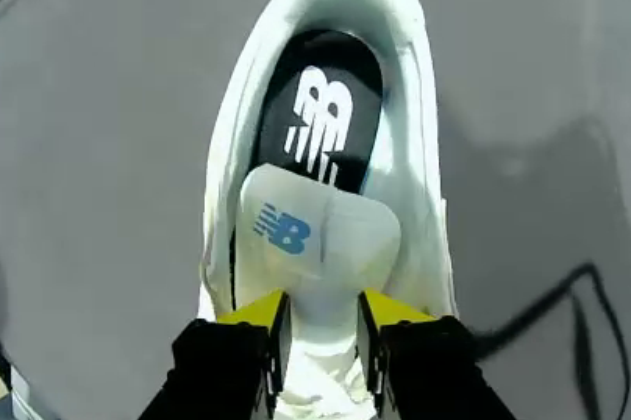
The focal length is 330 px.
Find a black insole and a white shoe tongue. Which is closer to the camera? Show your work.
Black insole: at (322, 105), depth: about 16.2 cm
White shoe tongue: at (322, 242), depth: about 11.2 cm
Depths: 11.2 < 16.2
Answer: white shoe tongue
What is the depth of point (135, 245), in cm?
20.3
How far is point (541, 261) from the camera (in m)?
0.190
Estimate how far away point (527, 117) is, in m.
0.195
